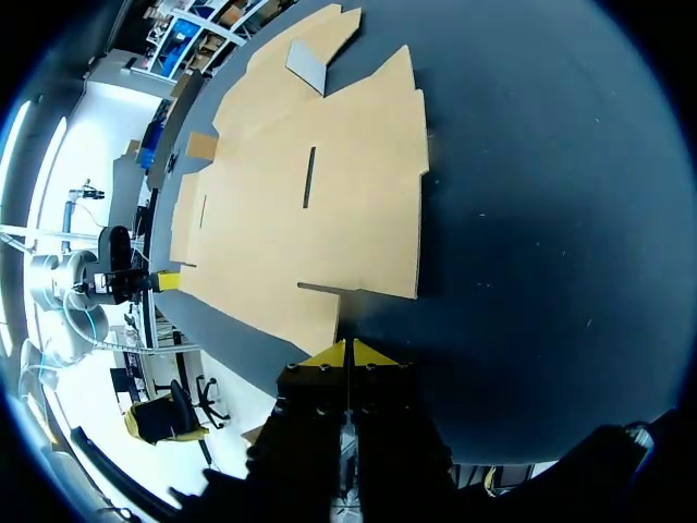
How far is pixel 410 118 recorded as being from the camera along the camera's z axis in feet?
0.334

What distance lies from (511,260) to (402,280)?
4.8 cm

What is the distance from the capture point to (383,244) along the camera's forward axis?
0.346 ft

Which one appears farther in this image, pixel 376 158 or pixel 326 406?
pixel 376 158

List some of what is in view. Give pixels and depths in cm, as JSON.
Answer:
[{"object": "cardboard", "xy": [317, 185], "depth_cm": 13.3}]

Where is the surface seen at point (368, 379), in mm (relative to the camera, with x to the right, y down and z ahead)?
(6, 41, 72)

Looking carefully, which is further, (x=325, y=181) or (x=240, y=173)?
(x=240, y=173)

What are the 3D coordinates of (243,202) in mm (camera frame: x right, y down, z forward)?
(-95, -53, 182)

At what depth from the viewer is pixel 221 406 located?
5.765 ft

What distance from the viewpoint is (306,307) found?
0.129 m

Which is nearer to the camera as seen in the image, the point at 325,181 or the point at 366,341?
the point at 366,341

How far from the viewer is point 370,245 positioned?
0.109 meters

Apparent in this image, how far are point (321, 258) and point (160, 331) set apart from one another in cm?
301.7

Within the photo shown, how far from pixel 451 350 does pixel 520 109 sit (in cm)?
12.0

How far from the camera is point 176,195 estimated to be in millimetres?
359

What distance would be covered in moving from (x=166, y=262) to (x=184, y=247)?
166mm

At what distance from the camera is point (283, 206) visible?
0.149 m

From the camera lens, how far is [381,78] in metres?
0.113
